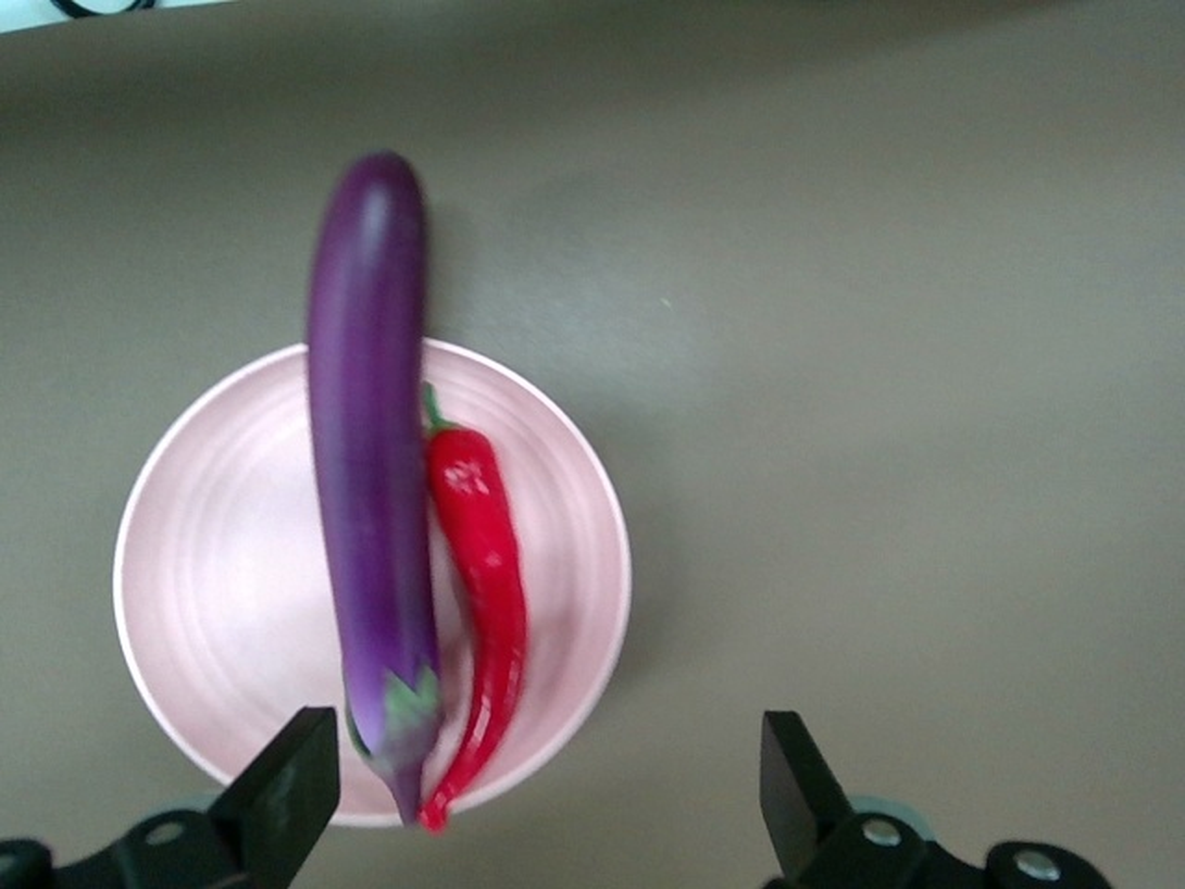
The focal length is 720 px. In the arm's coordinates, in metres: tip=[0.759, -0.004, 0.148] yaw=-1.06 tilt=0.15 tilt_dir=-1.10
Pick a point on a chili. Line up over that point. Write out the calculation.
Chili: at (484, 593)
Where the gripper would land: (525, 568)
Gap right in the image ≈ -0.017 m
Gap up in the image ≈ -0.006 m
Image right, in the arm's axes = (cos(yaw), sin(yaw)) = (cos(-1.06), sin(-1.06)) = (0.489, -0.872)
Image up, in the arm's axes = (-sin(yaw), cos(yaw)) = (0.872, 0.489)
Move = gap right · image right + gap up · image up = -0.017 · (0.489, -0.872) + (-0.006) · (0.872, 0.489) = (-0.014, 0.012) m
Target = tip + move = (0.759, -0.004) + (-0.014, 0.012) = (0.745, 0.008) m
Length of the move = √((-0.014)² + 0.012²) = 0.018 m
Lined up before the move (within 0.02 m)? 0.018 < 0.02, so yes
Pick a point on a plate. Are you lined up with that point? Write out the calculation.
Plate: at (206, 576)
Where the gripper would land: (525, 568)
Gap right in the image ≈ -0.128 m
Gap up in the image ≈ 0.004 m
Image right, in the arm's axes = (cos(yaw), sin(yaw)) = (cos(-1.06), sin(-1.06)) = (0.489, -0.872)
Image up, in the arm's axes = (-sin(yaw), cos(yaw)) = (0.872, 0.489)
Move = gap right · image right + gap up · image up = -0.128 · (0.489, -0.872) + 0.004 · (0.872, 0.489) = (-0.059, 0.114) m
Target = tip + move = (0.759, -0.004) + (-0.059, 0.114) = (0.700, 0.110) m
Length of the move = √((-0.059)² + 0.114²) = 0.128 m
Lined up (within 0.02 m)? 0.128 ≥ 0.02, so no
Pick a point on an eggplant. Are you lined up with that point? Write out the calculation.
Eggplant: at (373, 482)
Where the gripper would land: (525, 568)
Gap right in the image ≈ -0.056 m
Gap up in the image ≈ 0.044 m
Image right, in the arm's axes = (cos(yaw), sin(yaw)) = (cos(-1.06), sin(-1.06)) = (0.489, -0.872)
Image up, in the arm's axes = (-sin(yaw), cos(yaw)) = (0.872, 0.489)
Move = gap right · image right + gap up · image up = -0.056 · (0.489, -0.872) + 0.044 · (0.872, 0.489) = (0.011, 0.070) m
Target = tip + move = (0.759, -0.004) + (0.011, 0.070) = (0.770, 0.066) m
Length of the move = √(0.011² + 0.070²) = 0.071 m
Lined up (within 0.02 m)? 0.071 ≥ 0.02, so no
